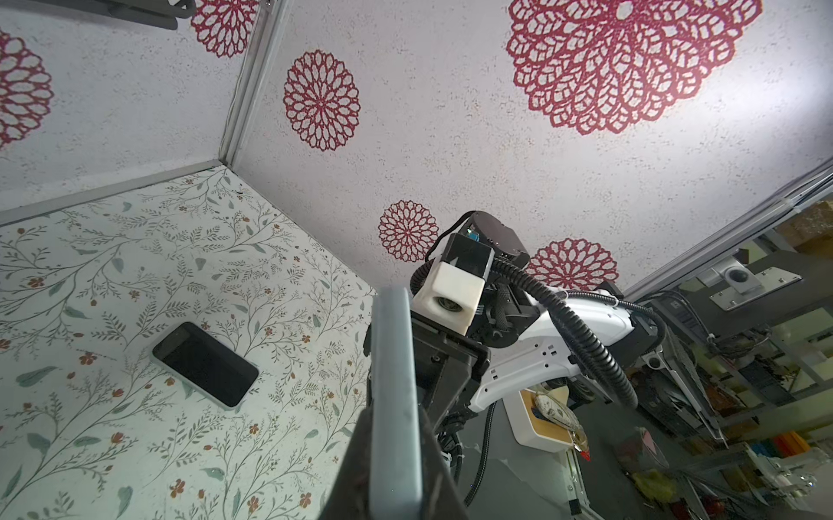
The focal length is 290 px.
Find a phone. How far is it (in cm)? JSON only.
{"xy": [192, 354], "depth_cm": 45.7}
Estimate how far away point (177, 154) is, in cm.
71.3
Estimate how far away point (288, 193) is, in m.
0.862
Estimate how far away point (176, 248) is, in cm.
56.7
